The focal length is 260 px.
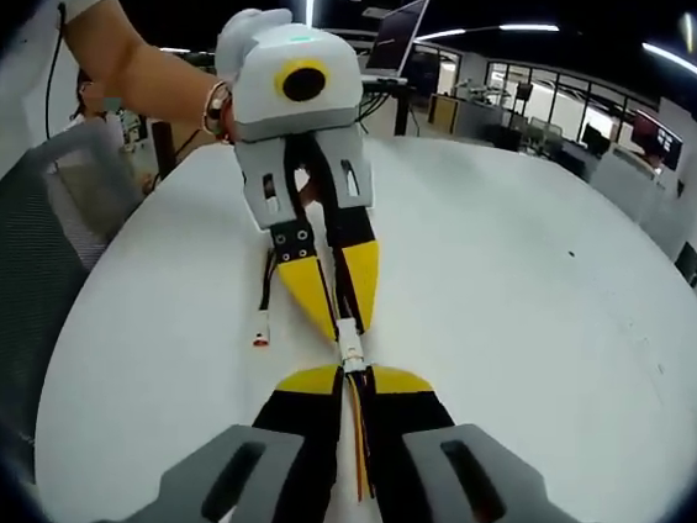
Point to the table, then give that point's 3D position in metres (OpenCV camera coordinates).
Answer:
(538,322), at (0.162, 0.054, 0.176)

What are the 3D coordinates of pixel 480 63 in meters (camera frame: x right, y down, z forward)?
(3.162, -4.686, 4.265)

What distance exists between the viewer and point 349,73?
11.3 centimetres

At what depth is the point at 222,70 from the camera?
113mm

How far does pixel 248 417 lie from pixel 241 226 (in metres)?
0.197

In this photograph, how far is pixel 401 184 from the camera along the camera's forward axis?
36.3 centimetres

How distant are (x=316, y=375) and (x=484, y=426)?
0.108 meters

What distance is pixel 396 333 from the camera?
0.562 ft

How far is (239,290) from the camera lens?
19.2 centimetres

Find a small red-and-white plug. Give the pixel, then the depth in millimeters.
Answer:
[263, 337], 162 millimeters

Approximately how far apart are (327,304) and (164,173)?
7.178 ft

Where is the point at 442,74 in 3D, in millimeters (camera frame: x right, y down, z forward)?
(2194, -4333, 4634)

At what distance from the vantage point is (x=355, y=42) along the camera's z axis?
4.406 m

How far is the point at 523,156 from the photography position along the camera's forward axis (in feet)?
2.248

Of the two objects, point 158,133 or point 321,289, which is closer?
point 321,289

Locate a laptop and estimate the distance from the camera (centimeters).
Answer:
(394, 36), 50.2 centimeters

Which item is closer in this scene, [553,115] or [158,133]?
[158,133]

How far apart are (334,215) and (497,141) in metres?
5.321

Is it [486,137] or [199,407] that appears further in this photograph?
[486,137]

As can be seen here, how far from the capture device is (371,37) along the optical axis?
4289mm
